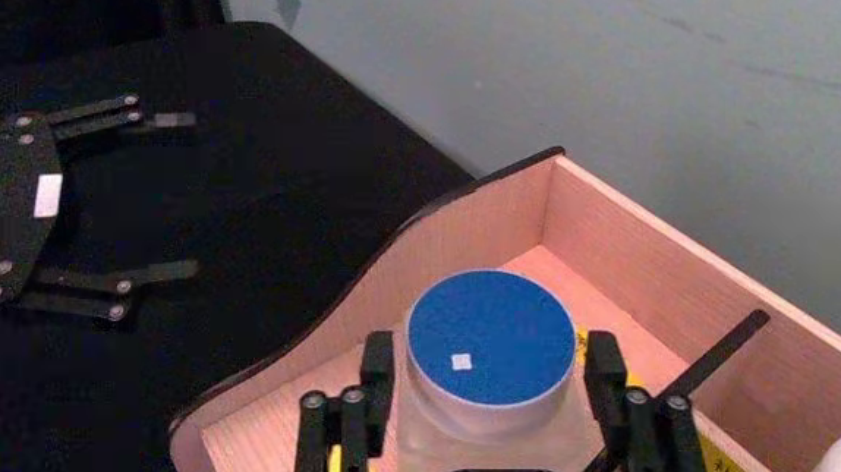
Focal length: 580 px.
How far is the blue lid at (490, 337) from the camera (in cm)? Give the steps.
True size ≈ 4.2 cm
Edges: (409, 337), (573, 337)
Size in pixels = 573 - 409 = 164 px
Distance from the camera = focal length · true size / size in pixels = 580 · 4.2 / 164 = 14.9 cm
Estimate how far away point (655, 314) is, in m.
0.245
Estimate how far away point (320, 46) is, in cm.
64.9
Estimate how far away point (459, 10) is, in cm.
43.0
